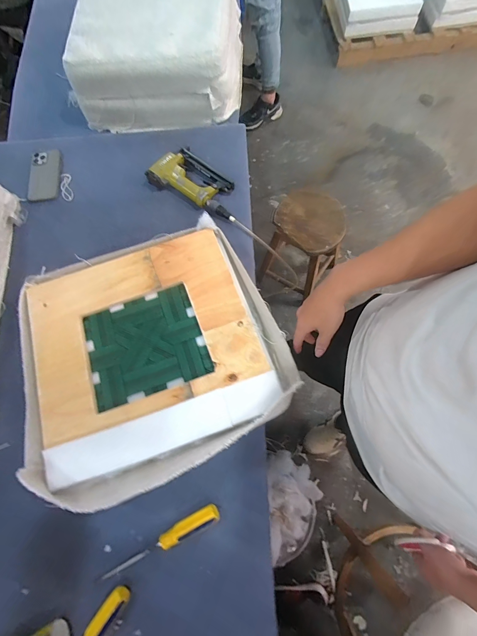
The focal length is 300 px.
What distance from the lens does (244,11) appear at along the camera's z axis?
149.7 cm

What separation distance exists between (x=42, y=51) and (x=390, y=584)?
6.592 ft

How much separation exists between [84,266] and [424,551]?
0.889 meters

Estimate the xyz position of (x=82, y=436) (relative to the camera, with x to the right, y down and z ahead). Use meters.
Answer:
(-0.287, 0.217, 0.553)

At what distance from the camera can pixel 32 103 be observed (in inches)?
43.76

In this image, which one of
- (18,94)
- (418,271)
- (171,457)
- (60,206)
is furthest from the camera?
(18,94)

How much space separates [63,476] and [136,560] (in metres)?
0.210

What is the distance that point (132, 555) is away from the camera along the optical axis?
563 millimetres

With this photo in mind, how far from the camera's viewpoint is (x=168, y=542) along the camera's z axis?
0.548m

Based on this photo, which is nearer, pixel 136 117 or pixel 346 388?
pixel 346 388

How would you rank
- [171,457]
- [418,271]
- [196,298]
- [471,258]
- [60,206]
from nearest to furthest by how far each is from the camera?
[471,258] < [418,271] < [171,457] < [196,298] < [60,206]

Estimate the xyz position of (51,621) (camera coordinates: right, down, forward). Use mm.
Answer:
(-337, 547, 543)

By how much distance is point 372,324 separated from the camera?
51.7 cm

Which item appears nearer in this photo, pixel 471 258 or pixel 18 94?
pixel 471 258

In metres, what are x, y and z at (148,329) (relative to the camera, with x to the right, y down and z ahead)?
(-0.188, 0.023, 0.631)

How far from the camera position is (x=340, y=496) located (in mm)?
1310

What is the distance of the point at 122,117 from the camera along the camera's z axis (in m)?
0.921

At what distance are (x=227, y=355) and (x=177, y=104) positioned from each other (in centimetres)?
76.5

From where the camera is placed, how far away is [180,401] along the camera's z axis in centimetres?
56.5

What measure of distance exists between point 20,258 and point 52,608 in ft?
2.474

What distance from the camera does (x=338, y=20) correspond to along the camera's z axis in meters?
2.058

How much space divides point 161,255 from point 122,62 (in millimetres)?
548

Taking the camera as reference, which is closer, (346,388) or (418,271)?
(418,271)
